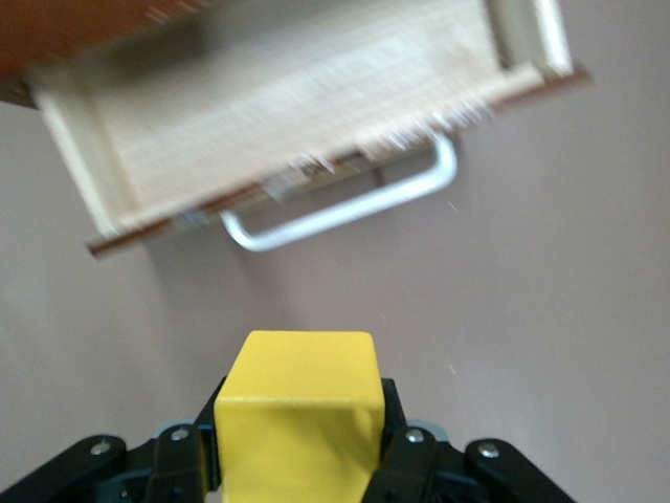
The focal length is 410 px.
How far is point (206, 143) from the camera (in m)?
0.303
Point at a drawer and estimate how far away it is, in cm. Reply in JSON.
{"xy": [243, 104], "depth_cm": 29.8}
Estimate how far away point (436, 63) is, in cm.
29.5
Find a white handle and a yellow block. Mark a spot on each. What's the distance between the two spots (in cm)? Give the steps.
White handle: pixel (436, 177), depth ≈ 28.7 cm
Yellow block: pixel (298, 408), depth ≈ 11.6 cm
Offset across the image ≈ 12.7 cm
Depth offset = 28.7 - 11.6 = 17.1 cm
Distance = √(offset across the image² + depth offset²) = √(12.7² + 17.1²) = 21.3 cm
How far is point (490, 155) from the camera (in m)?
0.432
